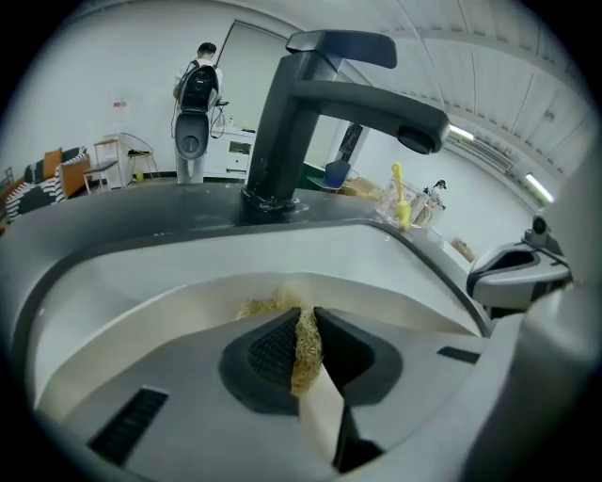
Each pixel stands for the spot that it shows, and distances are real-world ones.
**Question:** how far between pixel (308,127) and pixel (284,180)
Tell me briefly.
**Answer:** About 5.5 centimeters apart.

**Question:** Please verify whether the lens is less than 6 centimeters from pixel (308,127).
**Answer:** no

**Question:** Let me know the depth of pixel (257,175). Answer in a sentence.
**Answer:** I'd say 13.3 centimeters.

**Question:** Distance, pixel (330,299) to pixel (378,139)? Tell me briefly.
**Answer:** Close to 452.8 centimeters.

**Question:** Which one is deeper in the image, pixel (284,180) or pixel (378,139)? Answer in a sentence.
**Answer:** That's pixel (378,139).

**Question:** Which of these two is further from the camera: pixel (330,299), pixel (399,203)? Answer in a sentence.
**Answer:** I'd go with pixel (399,203).

**Question:** What is the depth value of pixel (244,120)? Answer in a sentence.
**Answer:** I'd estimate 181.0 centimeters.

**Question:** Estimate the real-world distance between pixel (257,175) and pixel (244,120). Answer in a sentence.
**Answer:** They're about 267.4 centimeters apart.

